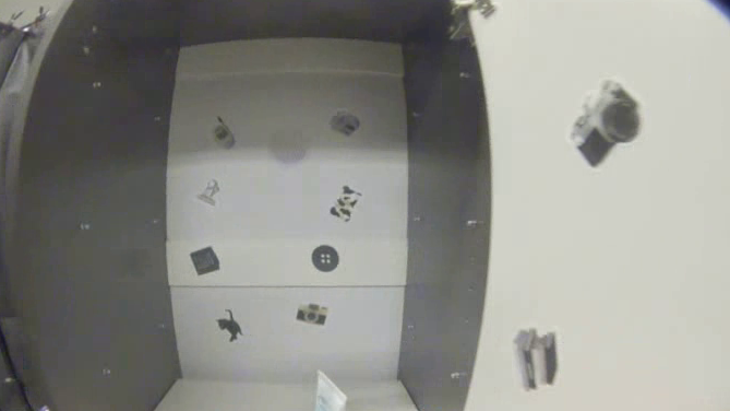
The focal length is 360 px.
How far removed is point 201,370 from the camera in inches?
17.02

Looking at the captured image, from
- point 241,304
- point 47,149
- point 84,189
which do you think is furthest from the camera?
point 241,304

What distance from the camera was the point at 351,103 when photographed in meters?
0.512

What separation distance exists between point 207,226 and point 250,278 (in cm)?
10.3

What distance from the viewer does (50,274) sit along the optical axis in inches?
7.51

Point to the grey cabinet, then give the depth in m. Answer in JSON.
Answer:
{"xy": [91, 241], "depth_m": 0.259}

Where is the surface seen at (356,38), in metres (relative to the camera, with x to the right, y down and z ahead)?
(-0.005, -0.311, 0.518)

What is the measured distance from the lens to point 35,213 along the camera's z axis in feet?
0.593

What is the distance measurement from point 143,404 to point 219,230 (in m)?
0.283

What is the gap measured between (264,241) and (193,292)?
0.133 metres

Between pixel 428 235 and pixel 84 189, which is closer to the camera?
pixel 84 189

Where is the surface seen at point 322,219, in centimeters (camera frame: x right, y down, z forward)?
(-5.8, 2.1, 49.0)

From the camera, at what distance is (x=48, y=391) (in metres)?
0.149

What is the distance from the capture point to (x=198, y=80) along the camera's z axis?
47.9 centimetres

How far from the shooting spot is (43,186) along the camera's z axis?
191 millimetres

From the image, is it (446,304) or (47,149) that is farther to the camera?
(446,304)

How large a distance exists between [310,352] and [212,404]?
6.58 inches

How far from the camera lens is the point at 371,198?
1.653ft
